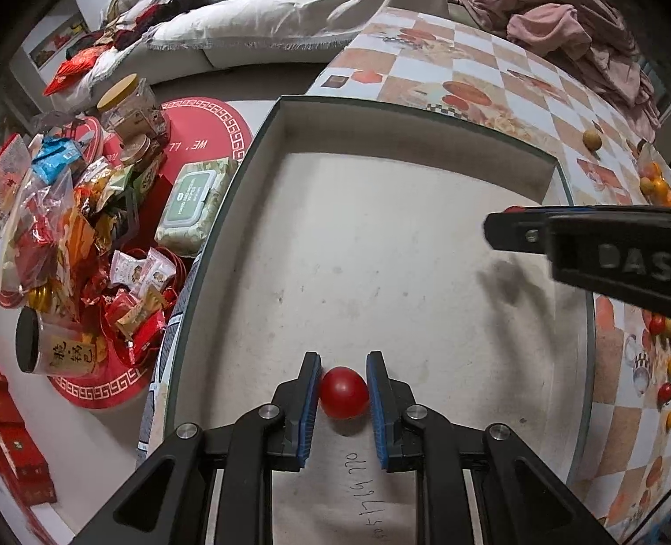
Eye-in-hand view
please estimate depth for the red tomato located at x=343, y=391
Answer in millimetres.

about 105 millimetres

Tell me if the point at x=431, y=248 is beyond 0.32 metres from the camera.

no

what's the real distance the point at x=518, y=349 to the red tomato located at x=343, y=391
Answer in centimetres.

about 10.5 centimetres

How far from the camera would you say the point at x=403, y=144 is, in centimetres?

about 17.7 centimetres

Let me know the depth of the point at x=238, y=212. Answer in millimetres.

about 140 millimetres

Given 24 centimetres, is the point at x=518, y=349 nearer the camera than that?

yes

